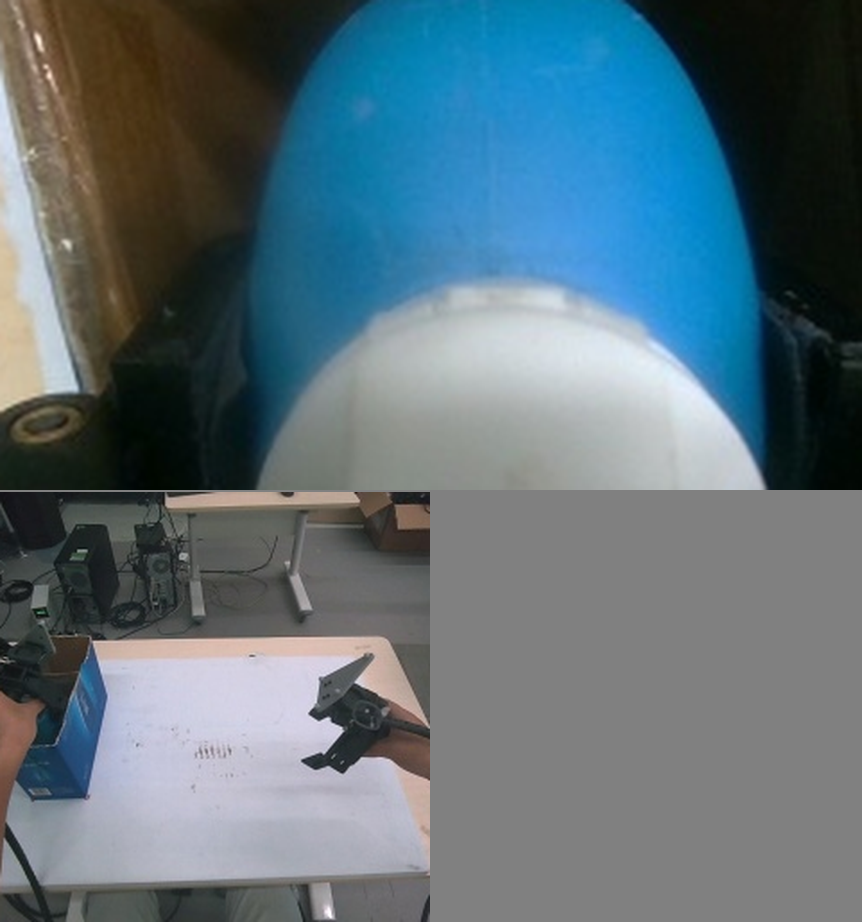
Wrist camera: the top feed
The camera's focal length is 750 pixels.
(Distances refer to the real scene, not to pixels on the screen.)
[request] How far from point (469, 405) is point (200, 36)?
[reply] 9 cm
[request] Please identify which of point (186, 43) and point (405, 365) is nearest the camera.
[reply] Point (405, 365)
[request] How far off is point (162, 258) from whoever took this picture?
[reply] 8 cm
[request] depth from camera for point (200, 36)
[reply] 12 cm
